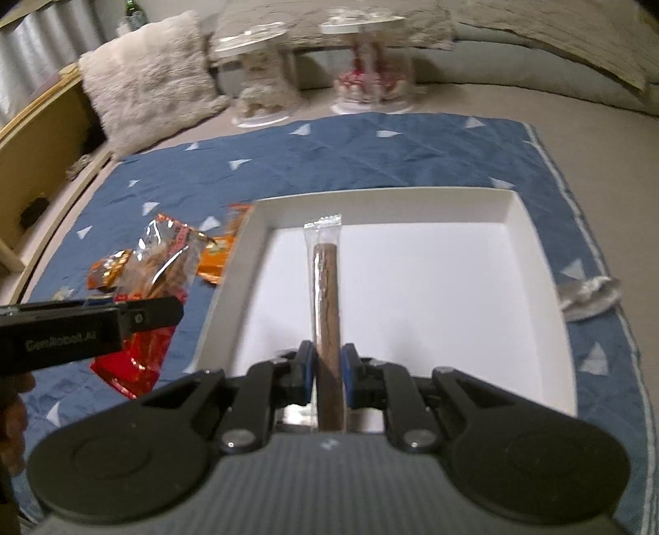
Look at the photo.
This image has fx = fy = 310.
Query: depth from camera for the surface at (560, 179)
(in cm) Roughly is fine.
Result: 38 centimetres.
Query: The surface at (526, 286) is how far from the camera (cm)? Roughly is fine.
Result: 28 centimetres.
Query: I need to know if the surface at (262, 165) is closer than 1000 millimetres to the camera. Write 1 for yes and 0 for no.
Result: 1
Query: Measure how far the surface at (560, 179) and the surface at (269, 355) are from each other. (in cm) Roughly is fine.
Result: 51 centimetres.
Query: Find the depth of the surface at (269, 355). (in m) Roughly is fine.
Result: 0.30 metres.
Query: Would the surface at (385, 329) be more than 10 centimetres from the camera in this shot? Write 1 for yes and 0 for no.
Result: 1
